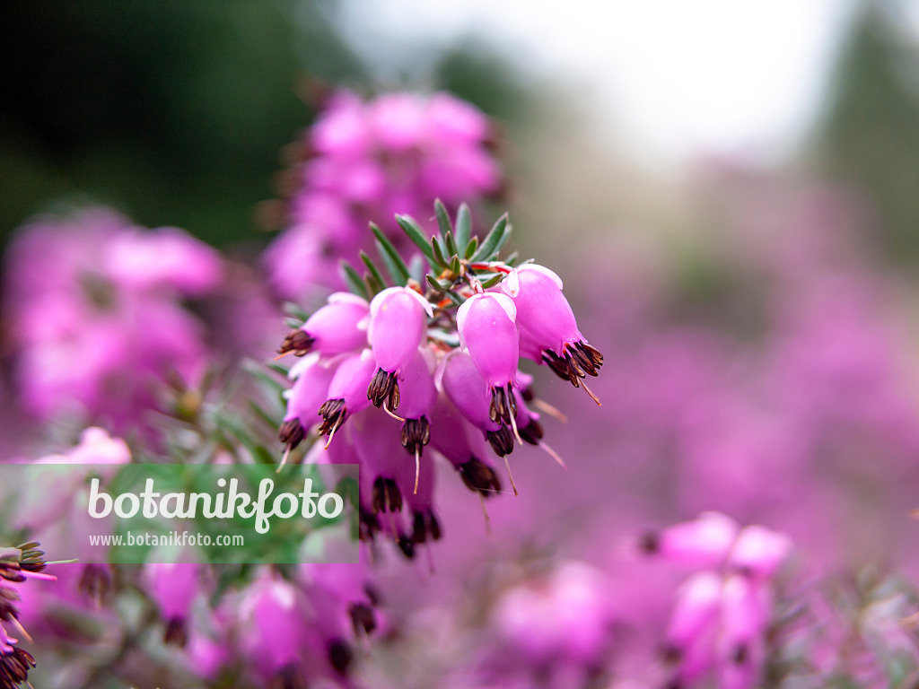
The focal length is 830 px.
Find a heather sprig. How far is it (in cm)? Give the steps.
Location: (430, 367)
Opposite edges: (350, 460), (524, 262)
Apparent size = sqrt((524 - 350)**2 + (460 - 262)**2) = 264 px
Physical size ~ 1.6 cm
Depth = focal length * physical size / apparent size = 830 * 1.6 / 264 = 5.0 cm
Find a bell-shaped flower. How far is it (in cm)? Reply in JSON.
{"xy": [493, 347], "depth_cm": 4.6}
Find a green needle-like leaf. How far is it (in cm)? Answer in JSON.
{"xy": [392, 257], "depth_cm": 5.7}
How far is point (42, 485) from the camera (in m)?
0.061
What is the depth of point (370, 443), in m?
0.052
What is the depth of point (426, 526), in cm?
5.4
